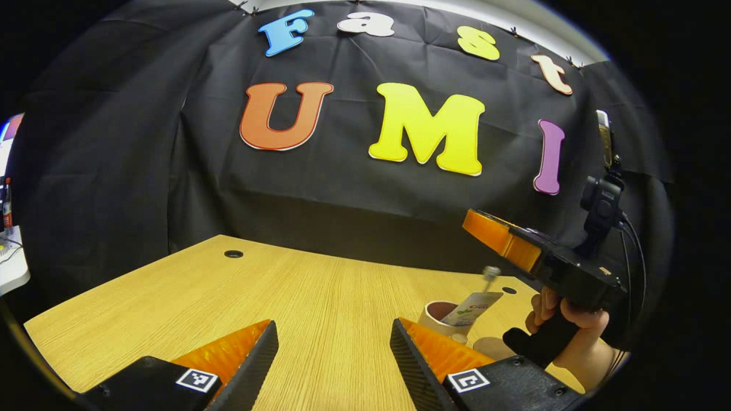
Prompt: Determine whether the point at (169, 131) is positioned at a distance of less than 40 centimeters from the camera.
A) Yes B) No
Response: B

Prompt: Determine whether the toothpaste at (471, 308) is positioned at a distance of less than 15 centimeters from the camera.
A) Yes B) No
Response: B

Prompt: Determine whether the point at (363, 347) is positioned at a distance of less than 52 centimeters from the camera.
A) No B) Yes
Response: B

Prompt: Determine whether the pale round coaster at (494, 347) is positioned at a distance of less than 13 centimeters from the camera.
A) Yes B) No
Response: B

